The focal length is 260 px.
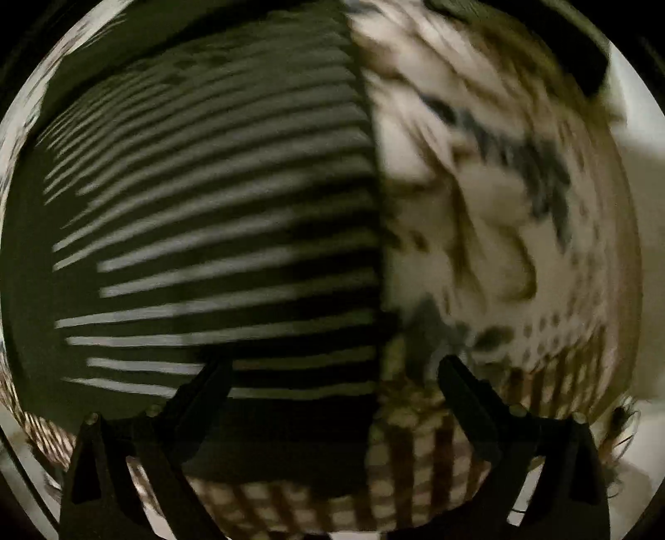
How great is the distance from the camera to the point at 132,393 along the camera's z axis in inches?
4.77

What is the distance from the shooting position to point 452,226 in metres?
0.131

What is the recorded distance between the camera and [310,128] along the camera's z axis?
12.2cm

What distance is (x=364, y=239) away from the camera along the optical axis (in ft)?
0.416

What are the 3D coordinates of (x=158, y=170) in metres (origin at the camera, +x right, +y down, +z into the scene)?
(-0.106, -0.066, 0.116)

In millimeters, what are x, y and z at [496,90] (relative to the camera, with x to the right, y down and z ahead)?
(132, -157, 134)

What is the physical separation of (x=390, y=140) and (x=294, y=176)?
0.058 m

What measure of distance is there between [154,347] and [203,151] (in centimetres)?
11.7

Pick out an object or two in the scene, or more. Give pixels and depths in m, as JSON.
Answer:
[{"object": "cream patterned cloth", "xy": [491, 199], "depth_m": 0.133}]

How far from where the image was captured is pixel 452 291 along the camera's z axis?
133 millimetres

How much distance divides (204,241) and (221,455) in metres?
0.135

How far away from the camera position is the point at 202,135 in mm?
117

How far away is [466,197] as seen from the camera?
13.2cm

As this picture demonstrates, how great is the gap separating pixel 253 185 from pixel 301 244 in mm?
41

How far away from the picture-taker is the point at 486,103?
0.133 meters
